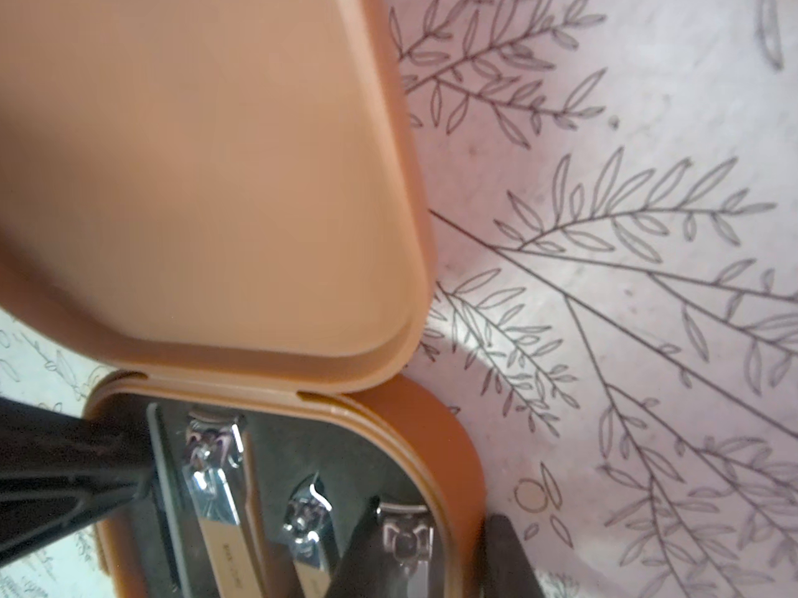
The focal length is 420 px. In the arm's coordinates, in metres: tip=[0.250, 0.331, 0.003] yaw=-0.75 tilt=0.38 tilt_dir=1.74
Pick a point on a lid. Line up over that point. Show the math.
Lid: at (124, 121)
Going straight down, the gripper lands at: (434, 550)
Offset right in the image ≈ -0.049 m
Offset up in the image ≈ 0.083 m
Image right, in the arm's axes = (cos(yaw), sin(yaw)) = (cos(-0.75), sin(-0.75)) = (0.732, -0.682)
Image up, in the arm's axes = (-sin(yaw), cos(yaw)) = (0.682, 0.732)
Move = offset right * image right + offset up * image up = -0.049 * (0.732, -0.682) + 0.083 * (0.682, 0.732) = (0.021, 0.094) m
New position = tip + move = (0.250, 0.331) + (0.021, 0.094) = (0.271, 0.425) m
Length of the move = sqrt(0.021^2 + 0.094^2) = 0.096 m
Lined up already (within 0.02 m)? 0.096 >= 0.02, so no
